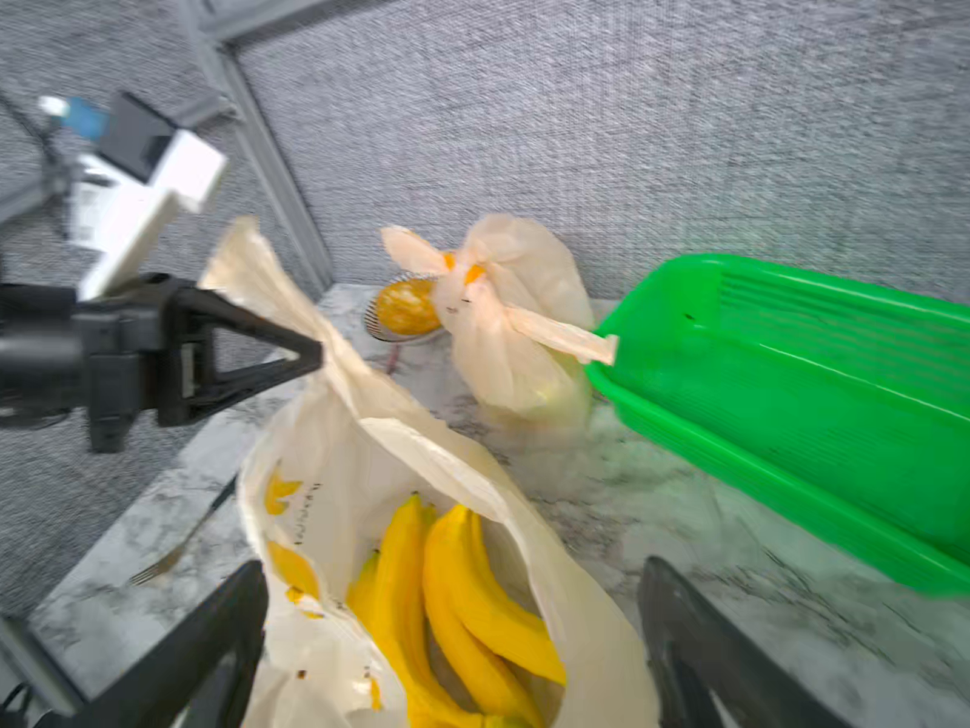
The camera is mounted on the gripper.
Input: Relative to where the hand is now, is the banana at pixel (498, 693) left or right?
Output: right
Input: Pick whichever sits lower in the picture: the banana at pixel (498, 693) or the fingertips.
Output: the banana at pixel (498, 693)
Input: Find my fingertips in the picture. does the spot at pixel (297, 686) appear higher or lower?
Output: lower
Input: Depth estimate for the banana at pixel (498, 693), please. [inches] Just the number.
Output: 13.1
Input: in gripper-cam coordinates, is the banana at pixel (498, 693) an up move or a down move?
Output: down
